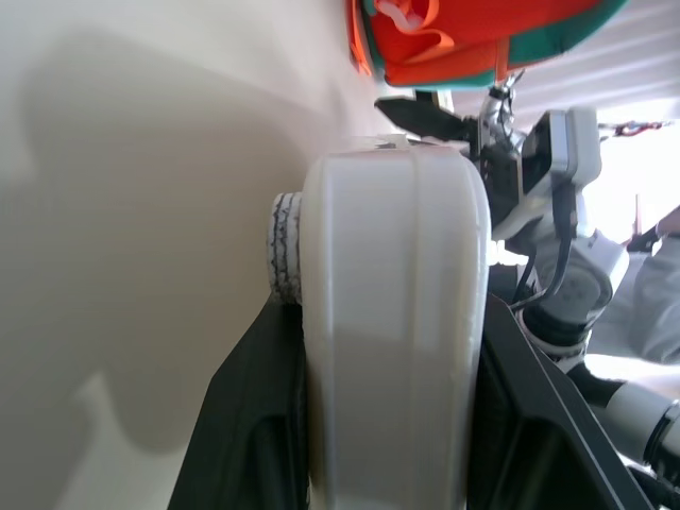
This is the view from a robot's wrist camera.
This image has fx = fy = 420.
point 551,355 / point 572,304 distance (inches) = 3.3
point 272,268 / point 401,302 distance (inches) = 0.9
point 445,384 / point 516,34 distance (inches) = 13.3
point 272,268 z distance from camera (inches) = 2.8
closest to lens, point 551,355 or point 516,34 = point 516,34
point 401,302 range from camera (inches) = 2.4
